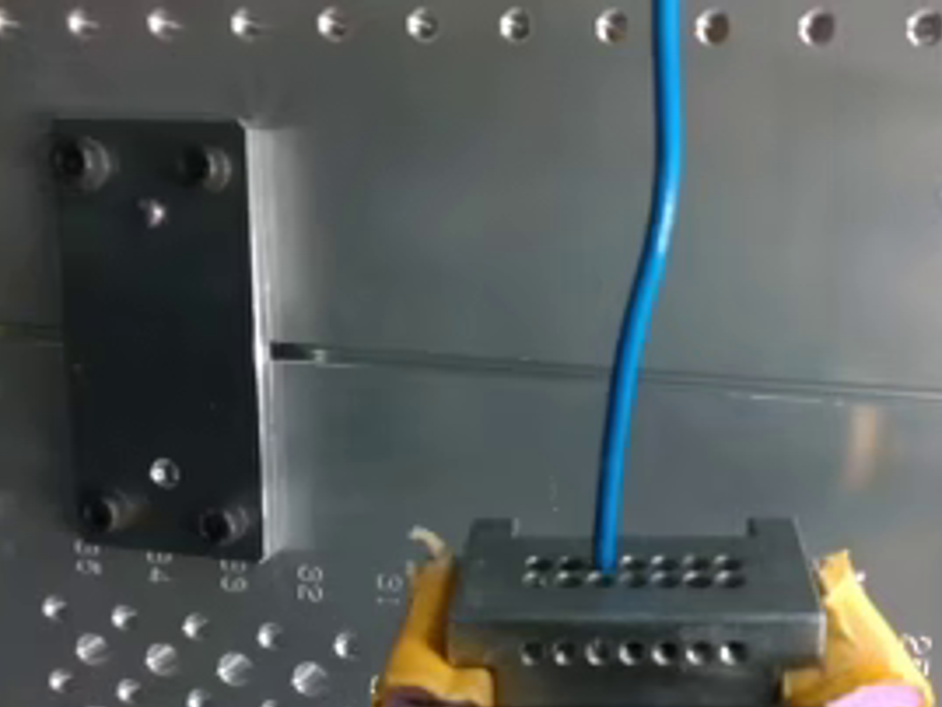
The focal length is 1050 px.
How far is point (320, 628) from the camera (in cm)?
25.4
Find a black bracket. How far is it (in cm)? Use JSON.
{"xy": [148, 173], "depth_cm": 23.3}
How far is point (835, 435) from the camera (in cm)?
21.8
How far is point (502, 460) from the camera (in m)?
0.23
